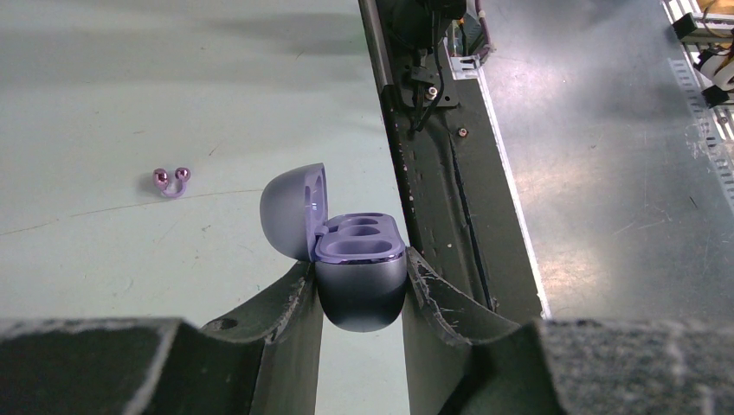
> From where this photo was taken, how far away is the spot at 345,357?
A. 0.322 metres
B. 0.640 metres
A. 0.322 metres
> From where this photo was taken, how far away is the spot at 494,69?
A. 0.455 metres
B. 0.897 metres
A. 0.455 metres
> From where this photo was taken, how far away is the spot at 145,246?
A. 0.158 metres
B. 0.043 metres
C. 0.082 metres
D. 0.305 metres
D. 0.305 metres
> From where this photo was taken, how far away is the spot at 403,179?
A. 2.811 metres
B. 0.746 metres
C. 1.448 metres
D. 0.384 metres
D. 0.384 metres
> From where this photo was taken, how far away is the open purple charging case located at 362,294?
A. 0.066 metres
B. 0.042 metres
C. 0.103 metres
C. 0.103 metres
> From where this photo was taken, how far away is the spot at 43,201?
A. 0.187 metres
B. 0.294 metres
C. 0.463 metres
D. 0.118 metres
B. 0.294 metres
